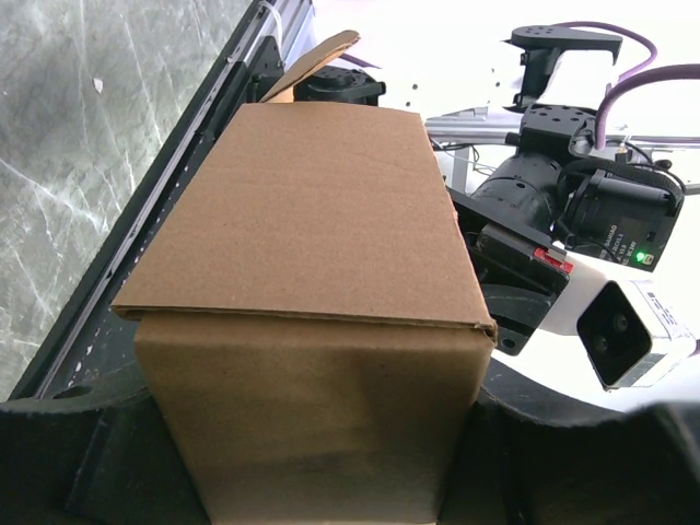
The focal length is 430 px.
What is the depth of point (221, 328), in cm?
6.7
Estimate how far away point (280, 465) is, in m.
0.085
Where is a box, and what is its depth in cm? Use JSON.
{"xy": [317, 328], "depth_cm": 6.8}
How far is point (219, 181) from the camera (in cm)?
9.9
